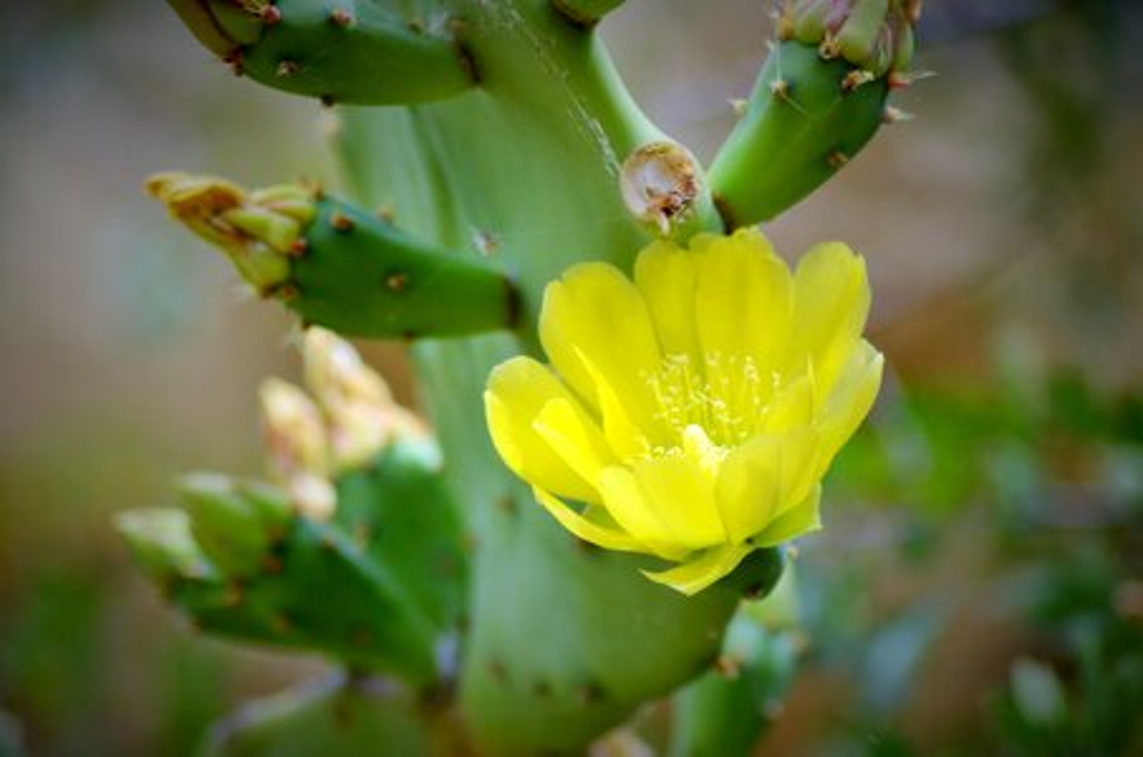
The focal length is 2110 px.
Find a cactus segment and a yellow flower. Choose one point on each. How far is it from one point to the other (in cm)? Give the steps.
Cactus segment: at (339, 261), depth: about 37.8 cm
Yellow flower: at (692, 397), depth: about 35.4 cm
Difference in the image plane: about 6.7 cm
Depth difference = 37.8 - 35.4 = 2.4 cm
Distance = sqrt(difference in the image plane^2 + depth difference^2) = sqrt(6.7^2 + 2.4^2) = 7.1 cm
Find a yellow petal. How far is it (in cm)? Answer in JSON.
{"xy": [601, 334], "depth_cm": 35.2}
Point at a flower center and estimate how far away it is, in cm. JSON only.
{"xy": [710, 402], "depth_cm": 35.5}
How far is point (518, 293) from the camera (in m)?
0.39
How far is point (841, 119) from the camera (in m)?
0.35
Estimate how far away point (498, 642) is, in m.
0.45
